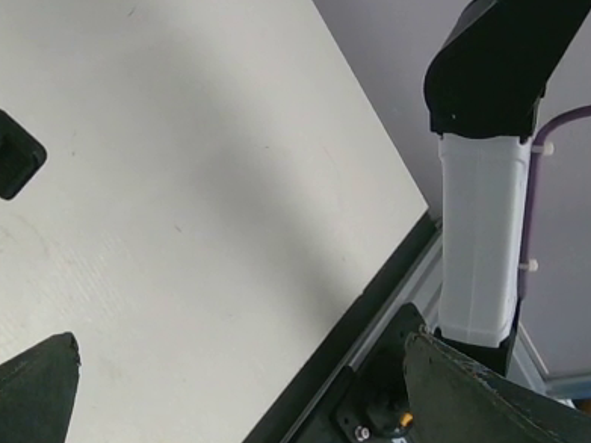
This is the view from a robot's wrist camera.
The image puts the surface at (303, 147) at a depth of 642 mm.
The image puts the surface at (448, 61) at a depth of 350 mm.
The image puts the surface at (517, 437) at a depth of 88 mm.
The image puts the surface at (478, 86) at a depth of 354 mm.
The image puts the surface at (556, 23) at a depth of 323 mm.
The image puts the surface at (254, 319) at a depth of 514 mm.
From the look of it, the surface at (404, 434) is 593 mm from the camera.
